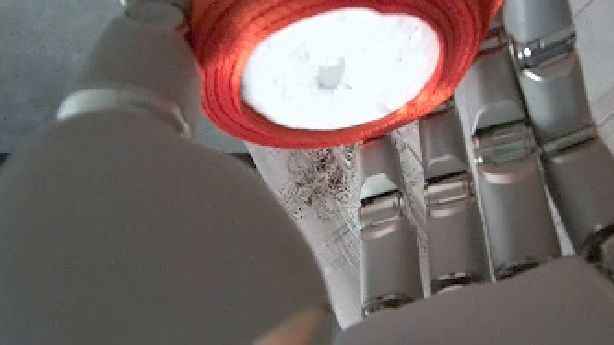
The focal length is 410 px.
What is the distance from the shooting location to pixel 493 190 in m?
0.10

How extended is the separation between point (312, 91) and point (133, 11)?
0.04 meters

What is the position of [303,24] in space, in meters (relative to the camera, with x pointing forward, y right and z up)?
(0.092, 0.000, 0.030)

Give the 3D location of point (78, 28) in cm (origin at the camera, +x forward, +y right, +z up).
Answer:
(109.6, -54.1, 31.7)

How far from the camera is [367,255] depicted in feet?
0.43

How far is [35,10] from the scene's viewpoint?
39.94 inches

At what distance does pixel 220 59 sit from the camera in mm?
98

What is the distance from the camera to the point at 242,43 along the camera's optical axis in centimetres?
9.4

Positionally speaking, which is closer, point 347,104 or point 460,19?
point 460,19

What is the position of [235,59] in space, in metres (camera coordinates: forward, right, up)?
(0.098, -0.016, 0.023)

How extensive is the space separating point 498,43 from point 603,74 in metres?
0.39

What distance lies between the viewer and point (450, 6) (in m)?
0.09

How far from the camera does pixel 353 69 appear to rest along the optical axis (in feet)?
0.34

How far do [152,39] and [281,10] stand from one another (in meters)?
0.03

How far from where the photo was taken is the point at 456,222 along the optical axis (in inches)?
4.65

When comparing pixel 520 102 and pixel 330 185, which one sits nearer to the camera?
pixel 520 102

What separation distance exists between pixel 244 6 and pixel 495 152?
0.07 metres

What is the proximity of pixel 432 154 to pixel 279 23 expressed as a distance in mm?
65

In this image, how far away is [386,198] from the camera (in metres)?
0.14

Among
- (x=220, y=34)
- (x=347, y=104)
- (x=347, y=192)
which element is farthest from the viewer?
(x=347, y=192)

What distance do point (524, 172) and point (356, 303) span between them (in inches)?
19.80

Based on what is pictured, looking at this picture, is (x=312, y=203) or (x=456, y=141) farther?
(x=312, y=203)

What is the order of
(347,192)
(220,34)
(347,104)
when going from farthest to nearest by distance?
1. (347,192)
2. (347,104)
3. (220,34)
